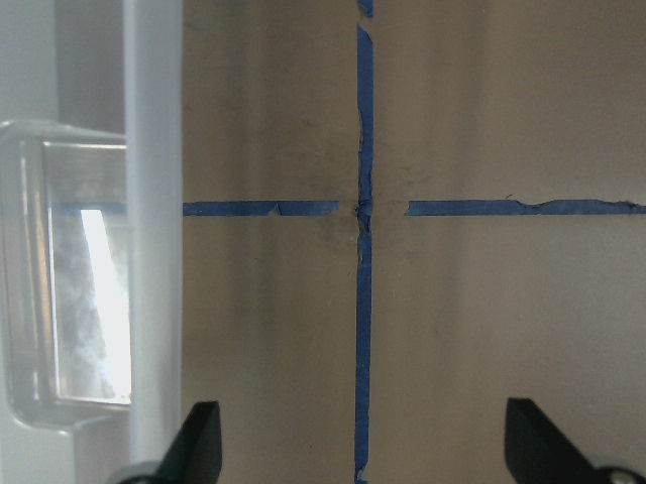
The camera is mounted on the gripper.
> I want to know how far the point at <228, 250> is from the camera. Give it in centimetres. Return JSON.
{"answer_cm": 31.4}
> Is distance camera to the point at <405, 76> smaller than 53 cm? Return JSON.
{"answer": true}
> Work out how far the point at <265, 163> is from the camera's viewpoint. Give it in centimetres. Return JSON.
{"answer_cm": 30.4}
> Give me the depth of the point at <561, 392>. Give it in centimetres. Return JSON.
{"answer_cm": 33.3}
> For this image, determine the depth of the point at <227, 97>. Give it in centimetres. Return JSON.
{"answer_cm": 29.7}
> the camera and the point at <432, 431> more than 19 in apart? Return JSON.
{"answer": false}
